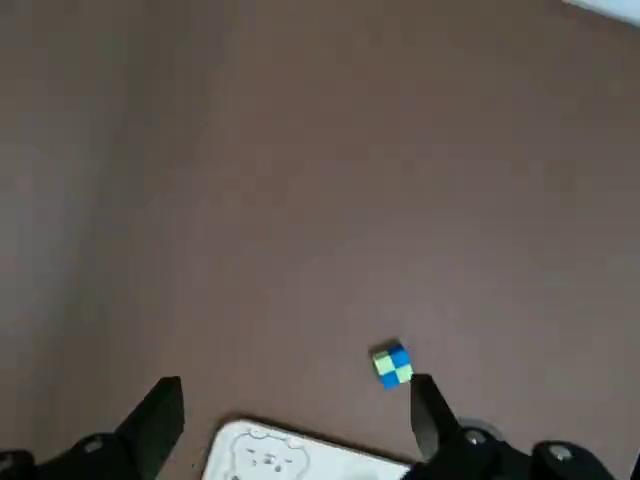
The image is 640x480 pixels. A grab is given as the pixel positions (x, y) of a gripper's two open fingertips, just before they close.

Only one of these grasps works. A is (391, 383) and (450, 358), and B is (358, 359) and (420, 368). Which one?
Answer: B

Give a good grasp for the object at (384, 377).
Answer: [[370, 373], [415, 355]]

